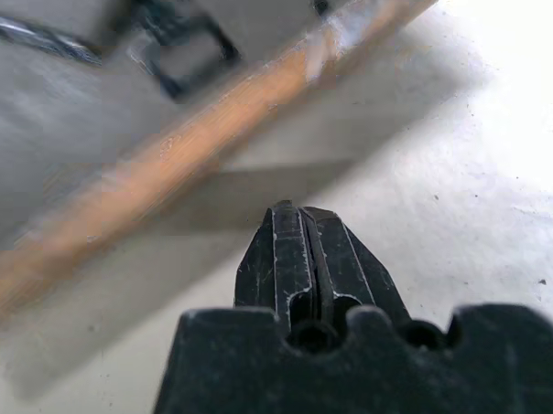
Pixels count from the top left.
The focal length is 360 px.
Q1. In terms of depth, which comes first from the camera: pixel (440, 202) or pixel (198, 111)? Tell me briefly.
A1. Depth-wise, of pixel (440, 202) and pixel (198, 111), the nearer is pixel (198, 111).

Q2. I want the depth gap: how far behind pixel (299, 292) is pixel (66, 336)? Use a full sentence.
A2. The depth gap between pixel (299, 292) and the farther pixel (66, 336) is 5.0 centimetres.

Q3. Give me the range from the camera to pixel (222, 372). Tell me briefly.
A3. Along the camera's viewing axis, pixel (222, 372) is 5.1 centimetres out.

Q4. Estimate depth: pixel (319, 325). Tell me briefly.
A4. The photo places pixel (319, 325) at a depth of 6.2 centimetres.

